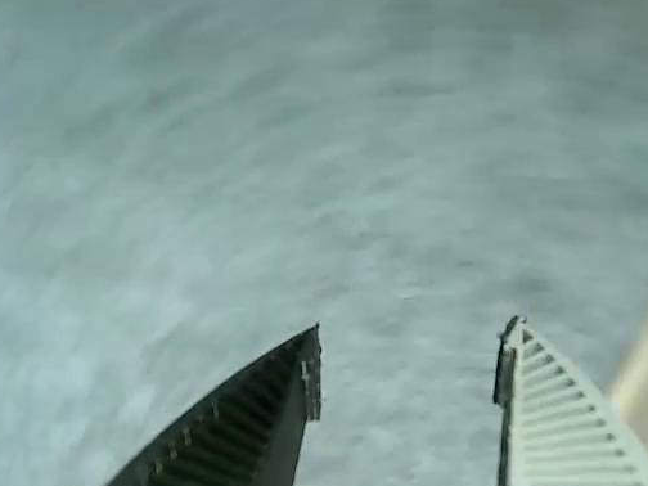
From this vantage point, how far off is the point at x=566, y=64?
15.7 cm
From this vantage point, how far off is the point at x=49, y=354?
17.4 cm
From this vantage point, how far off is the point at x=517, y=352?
10.7 cm
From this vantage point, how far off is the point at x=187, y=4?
15.9 cm
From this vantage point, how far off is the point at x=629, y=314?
16.7 cm
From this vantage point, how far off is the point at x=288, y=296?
16.9 cm
